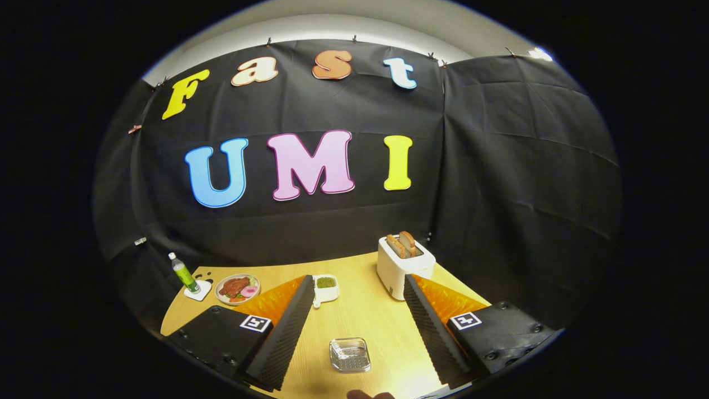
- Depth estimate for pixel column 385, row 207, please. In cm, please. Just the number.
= 85.5
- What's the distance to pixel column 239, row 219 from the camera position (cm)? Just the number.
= 67.4
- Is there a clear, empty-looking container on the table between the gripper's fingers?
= Yes, a clear container sits on the table between the fingers.
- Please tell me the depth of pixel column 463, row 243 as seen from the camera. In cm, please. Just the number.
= 85.6
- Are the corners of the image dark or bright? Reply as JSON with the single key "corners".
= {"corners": "dark"}
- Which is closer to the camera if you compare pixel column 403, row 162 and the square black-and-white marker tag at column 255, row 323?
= square black-and-white marker tag at column 255, row 323
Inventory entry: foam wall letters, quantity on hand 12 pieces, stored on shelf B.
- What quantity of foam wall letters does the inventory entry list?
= 12 pieces
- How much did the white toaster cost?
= The photo can't show that.
